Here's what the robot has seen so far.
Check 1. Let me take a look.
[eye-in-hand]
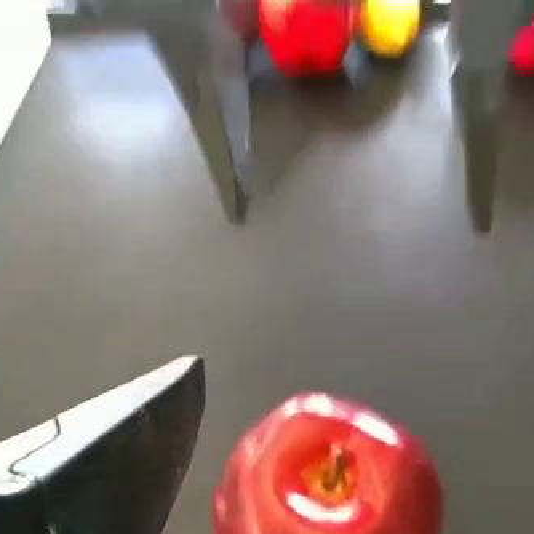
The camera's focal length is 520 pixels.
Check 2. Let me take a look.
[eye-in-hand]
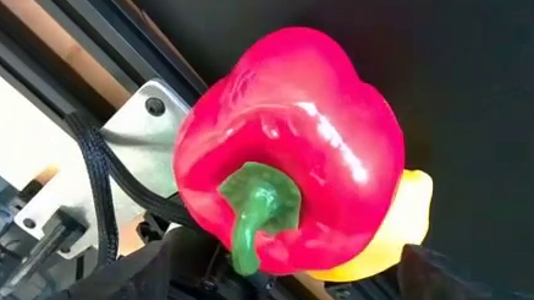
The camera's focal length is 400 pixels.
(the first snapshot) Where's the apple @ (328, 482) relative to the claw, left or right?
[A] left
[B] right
A
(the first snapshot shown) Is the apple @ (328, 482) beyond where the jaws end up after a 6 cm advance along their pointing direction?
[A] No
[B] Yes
A
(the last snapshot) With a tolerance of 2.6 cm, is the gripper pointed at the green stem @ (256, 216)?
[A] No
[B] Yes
B
